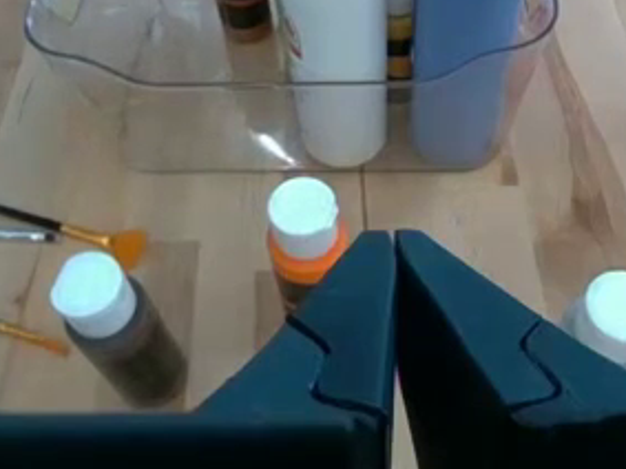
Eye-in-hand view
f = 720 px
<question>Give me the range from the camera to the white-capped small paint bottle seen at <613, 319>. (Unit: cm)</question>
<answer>24.4 cm</answer>
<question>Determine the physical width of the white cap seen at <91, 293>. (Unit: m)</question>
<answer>0.032 m</answer>
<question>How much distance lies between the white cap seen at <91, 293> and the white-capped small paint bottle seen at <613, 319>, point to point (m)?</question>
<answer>0.186 m</answer>
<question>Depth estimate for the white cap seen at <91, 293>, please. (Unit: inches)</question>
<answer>10.3 in</answer>
